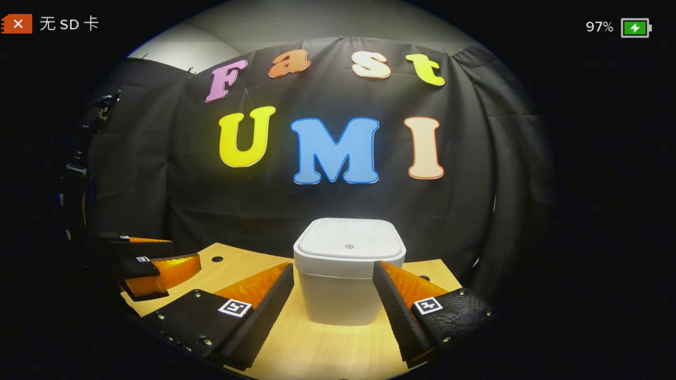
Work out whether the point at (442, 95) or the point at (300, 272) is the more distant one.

the point at (442, 95)

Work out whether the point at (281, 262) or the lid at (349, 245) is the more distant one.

the point at (281, 262)

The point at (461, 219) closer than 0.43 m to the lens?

no

